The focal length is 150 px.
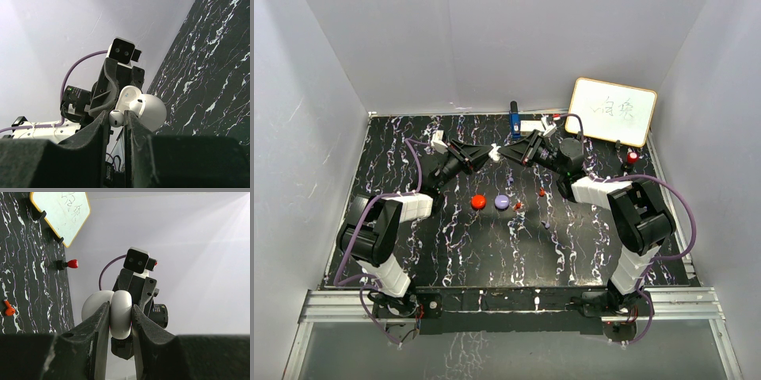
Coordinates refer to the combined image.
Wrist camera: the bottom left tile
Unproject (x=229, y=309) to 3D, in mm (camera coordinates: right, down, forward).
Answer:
(559, 120, 788)

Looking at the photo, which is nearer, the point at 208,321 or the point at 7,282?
the point at 7,282

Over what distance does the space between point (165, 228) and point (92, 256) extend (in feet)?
1.28

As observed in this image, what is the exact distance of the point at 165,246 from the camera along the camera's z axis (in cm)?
76.0

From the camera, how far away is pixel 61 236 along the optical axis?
58.0 centimetres

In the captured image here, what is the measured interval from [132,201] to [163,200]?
15.1cm

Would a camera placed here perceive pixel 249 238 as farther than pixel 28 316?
Yes

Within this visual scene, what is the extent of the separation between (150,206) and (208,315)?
0.62 metres

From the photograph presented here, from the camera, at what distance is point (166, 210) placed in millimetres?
751

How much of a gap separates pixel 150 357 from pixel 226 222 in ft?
3.09

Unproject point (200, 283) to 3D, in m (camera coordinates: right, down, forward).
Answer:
(0.397, -0.020, 0.775)

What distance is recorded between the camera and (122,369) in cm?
81.0

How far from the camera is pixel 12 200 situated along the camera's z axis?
0.36 metres

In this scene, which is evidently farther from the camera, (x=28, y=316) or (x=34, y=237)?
(x=34, y=237)

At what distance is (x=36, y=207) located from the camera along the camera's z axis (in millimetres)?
415

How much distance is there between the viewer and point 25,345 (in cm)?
3.3

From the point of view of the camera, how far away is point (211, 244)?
764 millimetres
